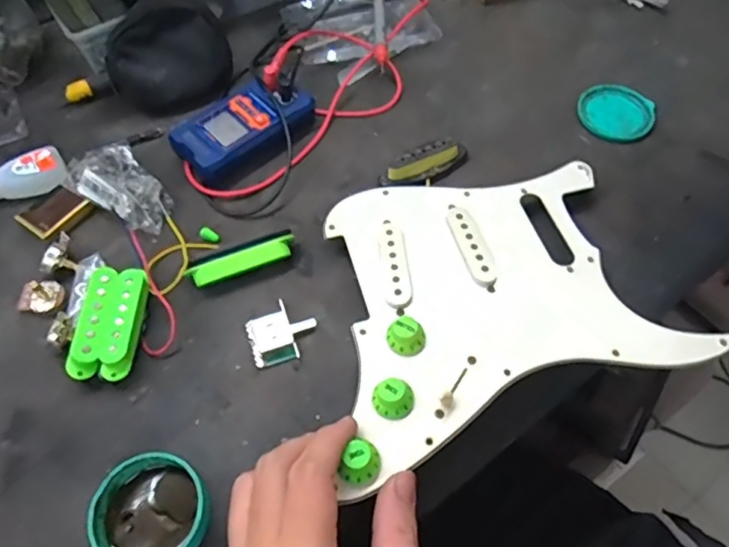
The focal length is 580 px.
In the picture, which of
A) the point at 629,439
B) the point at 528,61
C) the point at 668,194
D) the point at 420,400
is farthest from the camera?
the point at 629,439

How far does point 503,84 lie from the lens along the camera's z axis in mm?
526

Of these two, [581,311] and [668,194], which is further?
[668,194]

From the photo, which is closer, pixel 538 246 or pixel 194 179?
pixel 538 246

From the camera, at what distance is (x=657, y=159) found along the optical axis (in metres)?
0.490

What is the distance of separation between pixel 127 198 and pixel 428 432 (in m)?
0.276

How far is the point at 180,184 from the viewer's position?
480 mm

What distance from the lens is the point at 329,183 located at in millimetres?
471

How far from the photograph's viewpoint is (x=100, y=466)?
0.363m

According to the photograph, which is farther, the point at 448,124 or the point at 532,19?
the point at 532,19

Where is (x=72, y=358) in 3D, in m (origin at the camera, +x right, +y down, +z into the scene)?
(-0.186, 0.054, 0.374)

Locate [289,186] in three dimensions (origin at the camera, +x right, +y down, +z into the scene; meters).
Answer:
(-0.060, -0.071, 0.471)

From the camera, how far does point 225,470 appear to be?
35.9cm

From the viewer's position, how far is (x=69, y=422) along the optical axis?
37.7cm

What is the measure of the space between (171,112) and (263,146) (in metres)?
0.095

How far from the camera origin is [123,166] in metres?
0.452

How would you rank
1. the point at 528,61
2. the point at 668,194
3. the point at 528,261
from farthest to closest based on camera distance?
the point at 528,61 → the point at 668,194 → the point at 528,261

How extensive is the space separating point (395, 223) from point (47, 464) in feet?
0.901

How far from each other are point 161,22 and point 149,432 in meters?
0.323

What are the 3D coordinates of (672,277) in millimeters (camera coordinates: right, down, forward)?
(230, 3, 425)

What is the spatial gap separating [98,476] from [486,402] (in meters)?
0.241

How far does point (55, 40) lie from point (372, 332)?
1.416ft

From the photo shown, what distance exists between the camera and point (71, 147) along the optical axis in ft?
1.668
